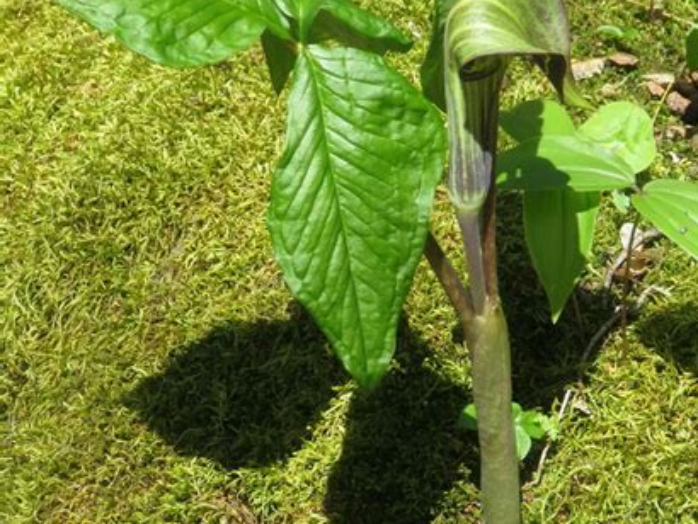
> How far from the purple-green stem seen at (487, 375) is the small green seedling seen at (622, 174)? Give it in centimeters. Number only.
8.6
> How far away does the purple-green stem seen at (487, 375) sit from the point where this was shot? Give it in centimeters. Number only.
60.9
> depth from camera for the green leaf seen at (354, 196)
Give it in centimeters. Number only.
55.5
